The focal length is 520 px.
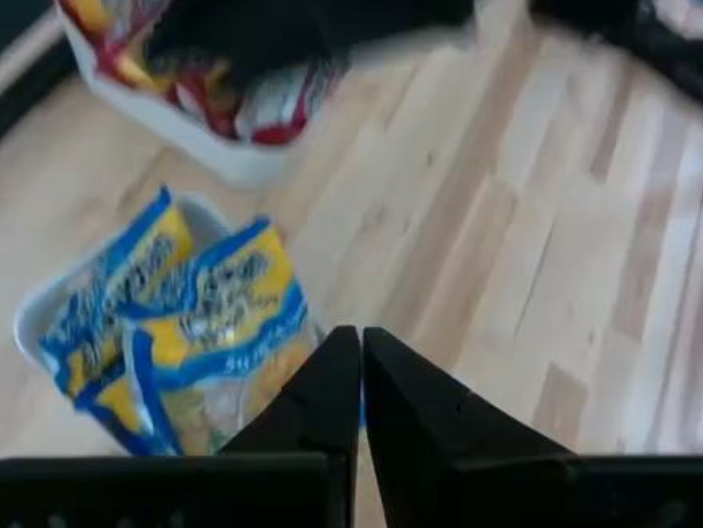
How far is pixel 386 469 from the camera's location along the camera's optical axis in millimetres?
85

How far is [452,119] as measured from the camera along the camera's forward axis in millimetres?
572

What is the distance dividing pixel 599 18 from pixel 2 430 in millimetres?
396

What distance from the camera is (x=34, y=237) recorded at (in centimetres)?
37.1

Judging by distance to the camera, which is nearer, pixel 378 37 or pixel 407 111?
pixel 378 37

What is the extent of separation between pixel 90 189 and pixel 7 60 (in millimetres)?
121

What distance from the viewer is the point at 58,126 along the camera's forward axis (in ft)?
1.326

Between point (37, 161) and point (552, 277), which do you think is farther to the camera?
point (552, 277)

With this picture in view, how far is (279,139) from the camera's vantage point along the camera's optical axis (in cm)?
37.1

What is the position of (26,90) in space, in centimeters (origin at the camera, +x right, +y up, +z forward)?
(-25.6, 13.6, 38.8)

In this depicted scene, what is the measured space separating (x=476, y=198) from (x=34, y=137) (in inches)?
16.25

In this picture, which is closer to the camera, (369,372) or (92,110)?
(369,372)

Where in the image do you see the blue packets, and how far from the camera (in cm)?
[187, 313], 28.3 cm

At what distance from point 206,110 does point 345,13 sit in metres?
0.247

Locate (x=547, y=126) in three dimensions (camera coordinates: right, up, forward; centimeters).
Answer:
(22.8, 16.1, 62.7)

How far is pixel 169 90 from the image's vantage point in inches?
14.42

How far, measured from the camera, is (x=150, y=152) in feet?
1.404

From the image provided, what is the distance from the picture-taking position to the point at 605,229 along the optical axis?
1.993ft
